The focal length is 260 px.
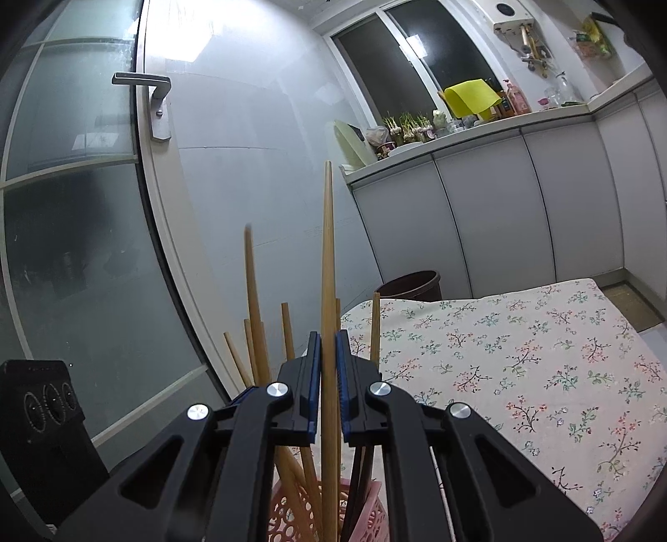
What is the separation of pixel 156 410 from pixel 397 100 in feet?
6.366

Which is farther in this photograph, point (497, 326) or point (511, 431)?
point (497, 326)

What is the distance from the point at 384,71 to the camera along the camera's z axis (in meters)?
1.366

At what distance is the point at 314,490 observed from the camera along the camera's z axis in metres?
0.121

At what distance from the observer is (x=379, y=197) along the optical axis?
1.060 metres

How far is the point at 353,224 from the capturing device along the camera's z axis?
1.079 m

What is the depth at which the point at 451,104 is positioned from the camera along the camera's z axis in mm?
954

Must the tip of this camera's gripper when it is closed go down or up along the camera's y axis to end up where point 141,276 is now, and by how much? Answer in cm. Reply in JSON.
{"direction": "up", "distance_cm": 3.7}

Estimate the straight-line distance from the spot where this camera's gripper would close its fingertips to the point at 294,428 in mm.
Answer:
69

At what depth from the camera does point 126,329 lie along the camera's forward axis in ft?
0.889

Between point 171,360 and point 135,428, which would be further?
point 171,360

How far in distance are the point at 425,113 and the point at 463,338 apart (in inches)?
61.26

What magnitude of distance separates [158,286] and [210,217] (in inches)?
10.33

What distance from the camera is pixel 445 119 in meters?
1.254

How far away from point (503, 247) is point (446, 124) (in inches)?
36.70

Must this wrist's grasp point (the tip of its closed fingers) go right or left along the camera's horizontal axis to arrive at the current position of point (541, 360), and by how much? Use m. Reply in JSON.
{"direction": "right", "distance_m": 0.293}

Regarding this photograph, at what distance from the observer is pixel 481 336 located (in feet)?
1.238

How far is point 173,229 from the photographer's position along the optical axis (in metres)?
0.344

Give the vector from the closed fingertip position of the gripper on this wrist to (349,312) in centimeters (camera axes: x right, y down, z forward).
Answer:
(5.0, 5.2, 49.8)

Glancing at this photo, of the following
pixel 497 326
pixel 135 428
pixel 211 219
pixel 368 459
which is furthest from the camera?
pixel 211 219

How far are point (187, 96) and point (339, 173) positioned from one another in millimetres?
716

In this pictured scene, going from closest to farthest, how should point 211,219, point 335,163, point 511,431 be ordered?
point 511,431, point 211,219, point 335,163

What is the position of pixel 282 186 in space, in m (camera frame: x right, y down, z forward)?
(-0.145, -0.282, 0.761)

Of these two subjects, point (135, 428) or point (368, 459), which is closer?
point (368, 459)

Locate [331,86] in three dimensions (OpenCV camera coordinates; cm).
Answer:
(1.7, -116.1, 126.0)

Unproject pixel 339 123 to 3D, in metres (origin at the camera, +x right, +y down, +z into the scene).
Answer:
(0.053, -0.786, 1.153)

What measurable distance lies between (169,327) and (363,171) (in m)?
0.966
